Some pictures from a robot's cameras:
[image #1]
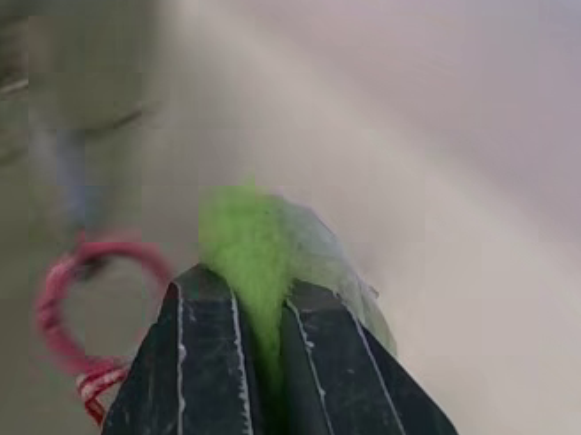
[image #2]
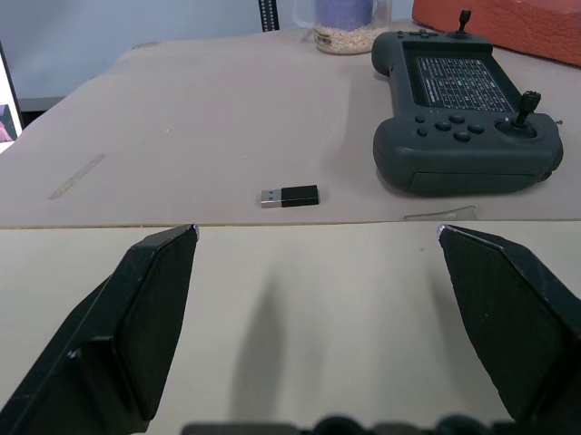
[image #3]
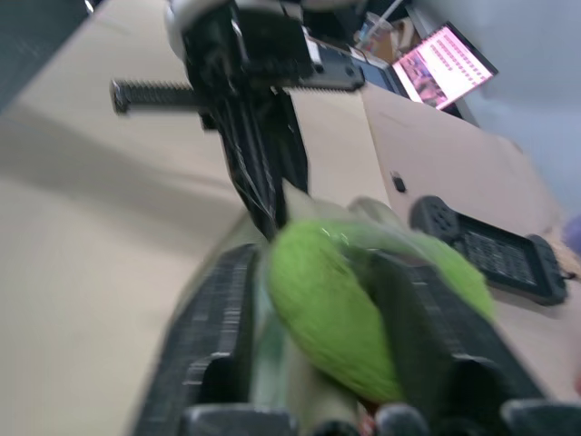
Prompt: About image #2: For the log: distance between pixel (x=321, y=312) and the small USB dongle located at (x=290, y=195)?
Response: Approximately 7.9 cm.

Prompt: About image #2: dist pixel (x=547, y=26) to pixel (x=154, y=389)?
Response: Approximately 42.3 cm.

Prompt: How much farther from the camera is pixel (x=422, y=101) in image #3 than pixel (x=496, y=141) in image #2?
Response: 82.4 cm.

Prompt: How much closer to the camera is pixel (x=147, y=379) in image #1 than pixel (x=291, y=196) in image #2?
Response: 13.9 cm.

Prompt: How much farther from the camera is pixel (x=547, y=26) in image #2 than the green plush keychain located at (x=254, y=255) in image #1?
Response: 23.9 cm.

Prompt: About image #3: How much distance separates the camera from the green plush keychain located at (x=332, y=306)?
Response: Approximately 8.6 cm.

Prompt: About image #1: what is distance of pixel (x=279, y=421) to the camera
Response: Approximately 7.5 cm.

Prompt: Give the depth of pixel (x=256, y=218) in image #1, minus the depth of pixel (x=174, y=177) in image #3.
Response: -23.9 cm.

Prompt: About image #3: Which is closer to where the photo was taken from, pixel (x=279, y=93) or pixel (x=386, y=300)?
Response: Pixel (x=386, y=300).

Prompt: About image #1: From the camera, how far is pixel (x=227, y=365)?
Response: Approximately 6.9 cm.

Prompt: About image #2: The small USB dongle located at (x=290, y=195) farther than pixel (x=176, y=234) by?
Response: Approximately 11.8 cm.

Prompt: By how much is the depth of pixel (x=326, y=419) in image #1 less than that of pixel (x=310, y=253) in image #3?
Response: 2.7 cm.

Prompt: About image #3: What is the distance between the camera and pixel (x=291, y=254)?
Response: Approximately 9.2 cm.

